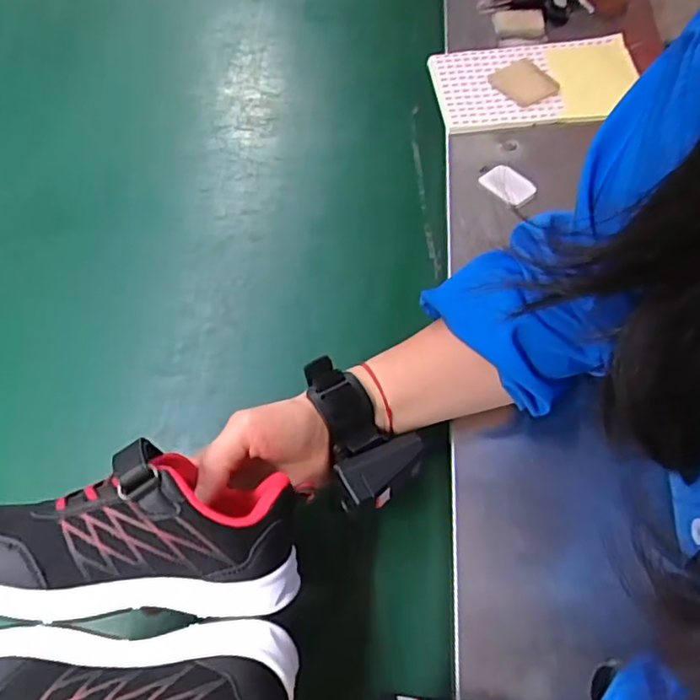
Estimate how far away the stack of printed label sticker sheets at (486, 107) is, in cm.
60.1
